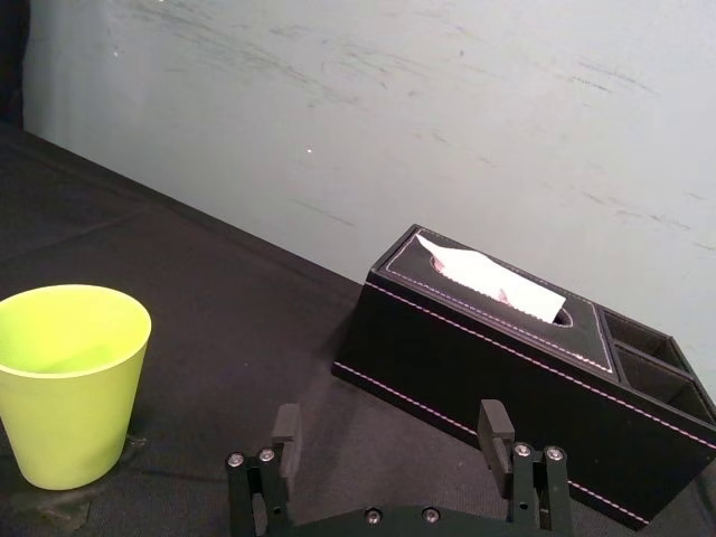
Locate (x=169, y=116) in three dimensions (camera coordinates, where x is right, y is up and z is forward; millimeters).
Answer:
(-344, 283, 781)

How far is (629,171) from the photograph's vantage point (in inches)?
22.62

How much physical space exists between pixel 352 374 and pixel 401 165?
0.425 meters

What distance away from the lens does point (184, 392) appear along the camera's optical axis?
0.281 meters

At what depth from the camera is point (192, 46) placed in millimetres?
719

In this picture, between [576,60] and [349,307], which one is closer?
[349,307]

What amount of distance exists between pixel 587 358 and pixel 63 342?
0.299 meters

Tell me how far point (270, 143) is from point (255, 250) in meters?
0.333

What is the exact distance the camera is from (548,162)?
0.603 m

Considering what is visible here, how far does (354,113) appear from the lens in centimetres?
67.0

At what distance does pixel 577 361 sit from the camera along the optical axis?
274 mm

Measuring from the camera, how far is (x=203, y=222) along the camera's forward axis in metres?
0.482

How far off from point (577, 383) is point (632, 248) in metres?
0.427

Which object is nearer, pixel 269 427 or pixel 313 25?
pixel 269 427

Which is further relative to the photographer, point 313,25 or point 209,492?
point 313,25

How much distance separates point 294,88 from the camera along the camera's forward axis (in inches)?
27.09

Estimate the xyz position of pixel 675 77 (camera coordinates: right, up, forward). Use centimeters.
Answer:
(37.6, 23.8, 52.5)

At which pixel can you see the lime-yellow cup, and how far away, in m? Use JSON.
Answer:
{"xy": [71, 382], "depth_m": 0.167}
